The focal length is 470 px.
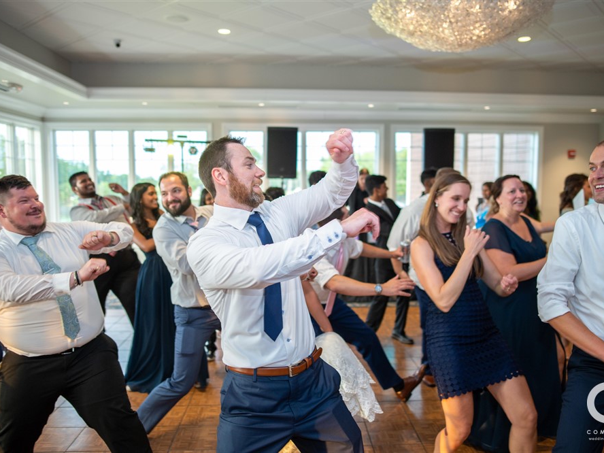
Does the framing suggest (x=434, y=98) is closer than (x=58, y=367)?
No

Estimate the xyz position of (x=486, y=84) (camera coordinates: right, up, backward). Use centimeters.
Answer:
(316, 244, -793)

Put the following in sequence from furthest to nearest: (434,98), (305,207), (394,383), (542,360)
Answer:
(434,98)
(394,383)
(542,360)
(305,207)

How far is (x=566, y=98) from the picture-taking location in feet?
26.3

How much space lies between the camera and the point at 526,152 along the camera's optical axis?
1023 centimetres

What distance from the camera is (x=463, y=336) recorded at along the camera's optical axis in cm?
221

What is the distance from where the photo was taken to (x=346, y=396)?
226cm

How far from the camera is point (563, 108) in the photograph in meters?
8.32

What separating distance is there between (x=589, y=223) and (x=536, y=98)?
23.1 feet

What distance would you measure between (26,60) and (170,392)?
4855mm

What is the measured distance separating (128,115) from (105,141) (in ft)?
2.61

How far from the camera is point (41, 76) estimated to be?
607 cm

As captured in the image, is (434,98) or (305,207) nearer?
(305,207)

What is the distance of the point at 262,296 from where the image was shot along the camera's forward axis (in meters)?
1.60

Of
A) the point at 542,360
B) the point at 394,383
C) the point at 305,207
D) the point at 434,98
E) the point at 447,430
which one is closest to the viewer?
the point at 305,207

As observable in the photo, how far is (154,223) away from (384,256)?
1985mm

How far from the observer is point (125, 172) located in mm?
9709

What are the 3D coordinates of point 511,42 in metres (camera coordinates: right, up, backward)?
(2.82, 2.48, -6.24)

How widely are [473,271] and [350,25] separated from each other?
426cm

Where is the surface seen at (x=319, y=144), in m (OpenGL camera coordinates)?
(0.37, 1.72, -9.82)

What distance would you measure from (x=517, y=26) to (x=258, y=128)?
5885 mm

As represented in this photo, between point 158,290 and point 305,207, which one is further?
point 158,290

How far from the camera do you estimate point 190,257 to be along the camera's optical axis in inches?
60.2
